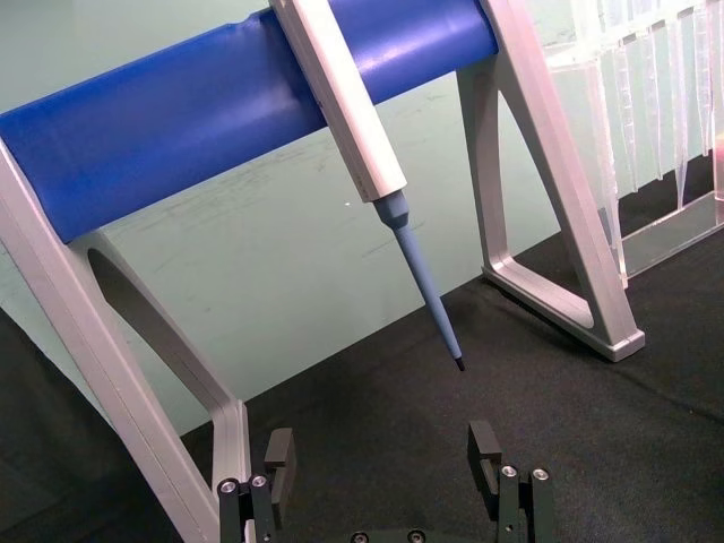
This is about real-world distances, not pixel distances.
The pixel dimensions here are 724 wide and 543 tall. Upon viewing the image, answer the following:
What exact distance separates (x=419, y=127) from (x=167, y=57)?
0.517m

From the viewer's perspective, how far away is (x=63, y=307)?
0.217m

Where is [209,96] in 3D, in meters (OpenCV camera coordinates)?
(-0.079, -0.086, 0.228)

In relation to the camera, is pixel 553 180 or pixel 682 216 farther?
pixel 682 216

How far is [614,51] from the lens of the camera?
326 millimetres

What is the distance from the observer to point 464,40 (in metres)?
0.247

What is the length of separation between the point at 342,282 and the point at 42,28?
496 millimetres

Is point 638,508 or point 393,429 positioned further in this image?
point 393,429

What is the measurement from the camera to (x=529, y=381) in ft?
0.988

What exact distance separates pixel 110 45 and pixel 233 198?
0.231m

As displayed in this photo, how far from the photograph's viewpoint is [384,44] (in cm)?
23.9

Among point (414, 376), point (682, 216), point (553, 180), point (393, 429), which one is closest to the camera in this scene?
point (553, 180)

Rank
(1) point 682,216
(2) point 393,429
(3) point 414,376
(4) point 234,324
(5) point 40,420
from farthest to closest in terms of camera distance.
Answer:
(4) point 234,324, (5) point 40,420, (1) point 682,216, (3) point 414,376, (2) point 393,429

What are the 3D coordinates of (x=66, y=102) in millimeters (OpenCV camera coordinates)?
(-148, -80, 219)

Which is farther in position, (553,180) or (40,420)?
(40,420)

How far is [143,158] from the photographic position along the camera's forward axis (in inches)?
8.89

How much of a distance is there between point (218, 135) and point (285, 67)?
0.162ft

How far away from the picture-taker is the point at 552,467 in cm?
24.2

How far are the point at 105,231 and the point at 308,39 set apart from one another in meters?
0.493

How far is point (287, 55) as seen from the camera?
0.756 ft

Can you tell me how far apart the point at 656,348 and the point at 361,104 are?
24.1 centimetres

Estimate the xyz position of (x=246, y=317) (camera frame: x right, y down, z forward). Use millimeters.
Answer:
(-179, 80, 678)

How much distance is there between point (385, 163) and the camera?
21.7 centimetres
